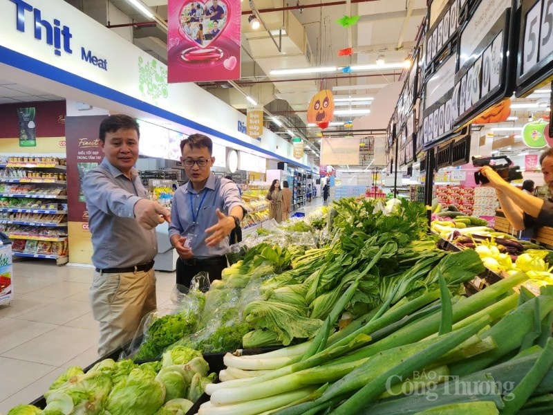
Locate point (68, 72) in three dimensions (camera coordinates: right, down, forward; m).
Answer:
(-3.09, -2.00, 4.72)

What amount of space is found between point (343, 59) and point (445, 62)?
383 inches

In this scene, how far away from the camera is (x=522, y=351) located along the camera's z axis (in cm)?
66

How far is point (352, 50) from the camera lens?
19.2ft

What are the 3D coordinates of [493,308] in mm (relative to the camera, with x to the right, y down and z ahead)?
(565, 261, 825)

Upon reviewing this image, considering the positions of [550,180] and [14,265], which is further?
[14,265]

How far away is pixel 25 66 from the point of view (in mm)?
4062

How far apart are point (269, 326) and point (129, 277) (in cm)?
137

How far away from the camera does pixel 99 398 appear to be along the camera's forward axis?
856 mm

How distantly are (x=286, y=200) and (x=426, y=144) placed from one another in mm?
9367

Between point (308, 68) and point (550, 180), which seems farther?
point (308, 68)

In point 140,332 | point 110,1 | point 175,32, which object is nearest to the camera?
point 140,332

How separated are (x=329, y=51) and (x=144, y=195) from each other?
968cm

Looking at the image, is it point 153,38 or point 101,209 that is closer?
point 101,209

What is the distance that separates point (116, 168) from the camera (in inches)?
84.4

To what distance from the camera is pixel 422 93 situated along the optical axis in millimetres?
2588

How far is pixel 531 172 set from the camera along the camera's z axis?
1090 centimetres

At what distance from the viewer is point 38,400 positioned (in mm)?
962

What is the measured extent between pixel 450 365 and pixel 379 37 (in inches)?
331

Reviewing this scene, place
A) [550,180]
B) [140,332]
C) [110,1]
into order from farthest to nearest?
1. [110,1]
2. [550,180]
3. [140,332]

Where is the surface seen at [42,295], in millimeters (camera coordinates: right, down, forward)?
(-3644, 1373, 4949)

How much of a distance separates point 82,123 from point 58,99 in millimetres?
1650

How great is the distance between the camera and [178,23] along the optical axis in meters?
4.00
